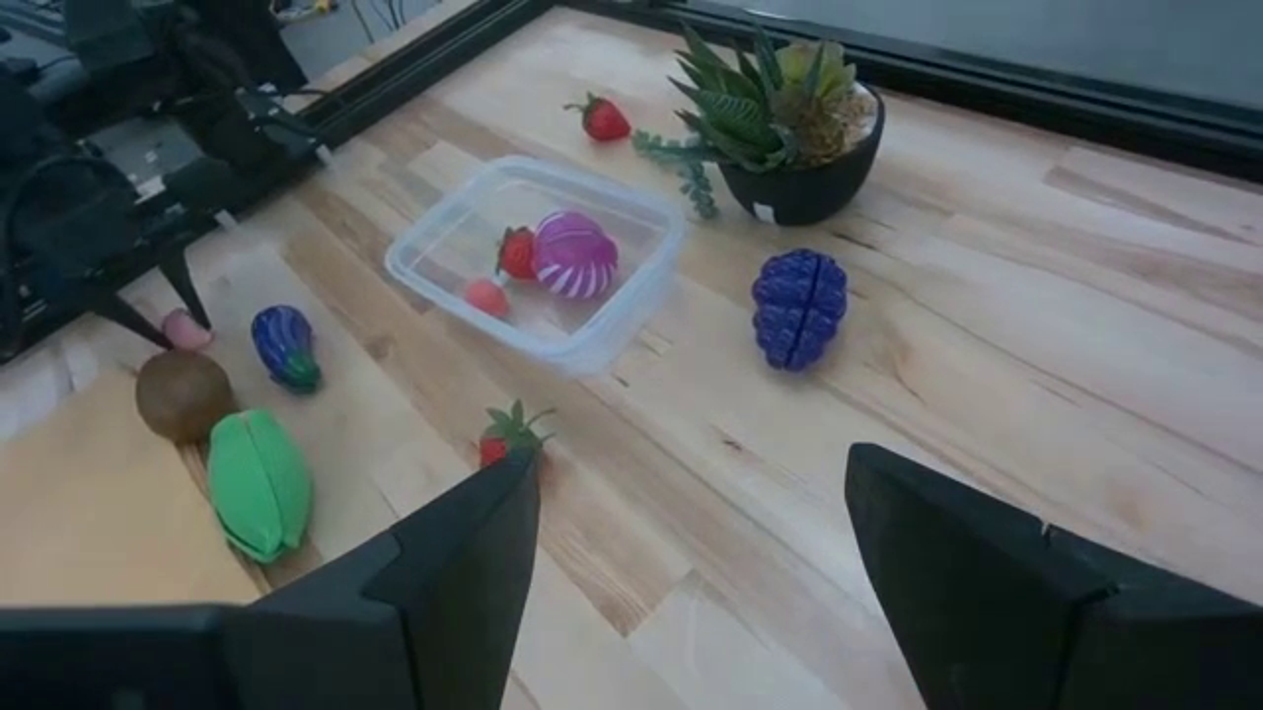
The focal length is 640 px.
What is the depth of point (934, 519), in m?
0.08
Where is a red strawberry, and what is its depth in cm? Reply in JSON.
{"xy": [606, 127], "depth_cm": 50.7}
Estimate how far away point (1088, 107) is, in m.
0.39
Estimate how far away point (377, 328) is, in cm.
44.6
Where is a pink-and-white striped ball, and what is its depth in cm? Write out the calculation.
Pixel: (577, 249)
Opposite edges: (575, 212), (575, 296)
Span in the image = 296 - 212 = 84 px
Actual span ≈ 5.1 cm
Distance from the camera = focal length × actual span / span in the image = 640 × 5.1 / 84 = 38.9 cm
